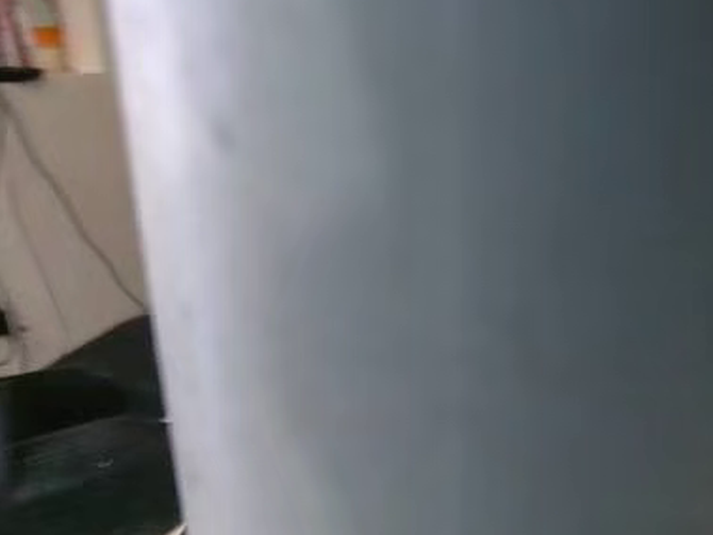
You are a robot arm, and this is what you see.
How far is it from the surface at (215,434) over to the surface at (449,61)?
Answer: 3.6 cm
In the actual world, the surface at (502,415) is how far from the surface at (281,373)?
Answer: 1.6 cm
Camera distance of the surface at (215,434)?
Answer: 6.2 cm
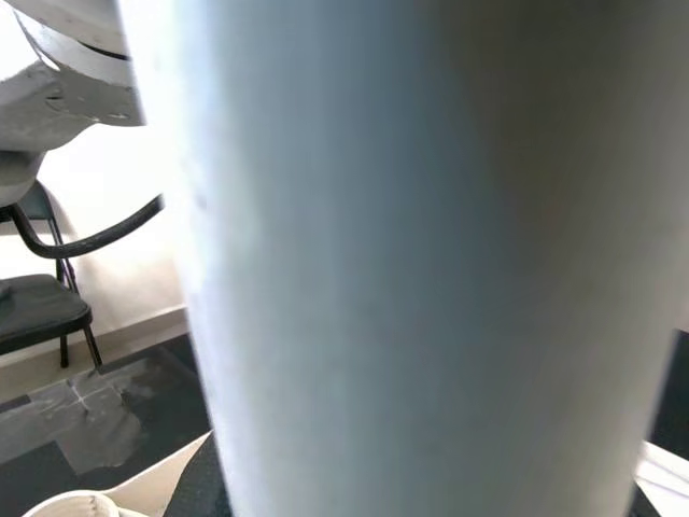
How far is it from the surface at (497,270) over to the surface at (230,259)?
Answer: 3.5 cm
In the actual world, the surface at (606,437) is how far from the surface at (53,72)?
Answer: 20.5 cm
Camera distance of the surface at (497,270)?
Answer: 5.0 cm
